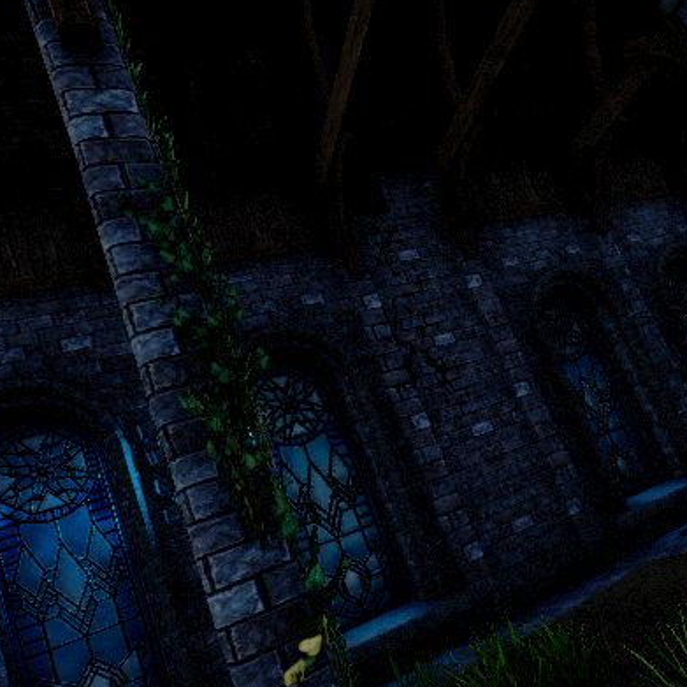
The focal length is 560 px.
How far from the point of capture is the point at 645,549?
760 cm

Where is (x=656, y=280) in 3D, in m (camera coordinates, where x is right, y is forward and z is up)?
(5.87, 10.00, 1.18)

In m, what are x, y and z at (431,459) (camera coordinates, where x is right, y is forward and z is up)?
(1.25, 7.64, -1.64)

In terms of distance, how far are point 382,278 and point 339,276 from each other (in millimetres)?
658

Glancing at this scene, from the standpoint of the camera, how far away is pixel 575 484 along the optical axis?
7.94 meters

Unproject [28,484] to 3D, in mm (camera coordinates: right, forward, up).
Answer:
(-3586, 6993, -1682)

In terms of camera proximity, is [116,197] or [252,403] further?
[116,197]

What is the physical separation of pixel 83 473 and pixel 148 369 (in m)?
4.36

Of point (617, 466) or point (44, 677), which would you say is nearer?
point (44, 677)

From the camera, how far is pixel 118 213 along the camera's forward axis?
391 centimetres

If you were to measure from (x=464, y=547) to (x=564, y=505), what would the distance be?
1806mm

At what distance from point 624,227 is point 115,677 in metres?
10.9

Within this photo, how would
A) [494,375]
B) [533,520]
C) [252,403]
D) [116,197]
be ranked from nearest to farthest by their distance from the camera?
[252,403]
[116,197]
[533,520]
[494,375]

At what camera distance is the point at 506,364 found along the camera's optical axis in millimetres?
8574

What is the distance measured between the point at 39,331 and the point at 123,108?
405 cm

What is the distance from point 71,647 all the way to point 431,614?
4028 mm

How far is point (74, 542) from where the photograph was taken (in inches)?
268

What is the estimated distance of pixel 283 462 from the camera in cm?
768

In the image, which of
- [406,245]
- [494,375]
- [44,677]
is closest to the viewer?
[44,677]

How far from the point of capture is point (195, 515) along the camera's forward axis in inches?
126

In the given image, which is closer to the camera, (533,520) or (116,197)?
(116,197)

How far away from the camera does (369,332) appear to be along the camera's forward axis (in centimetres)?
828

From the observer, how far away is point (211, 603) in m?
3.05
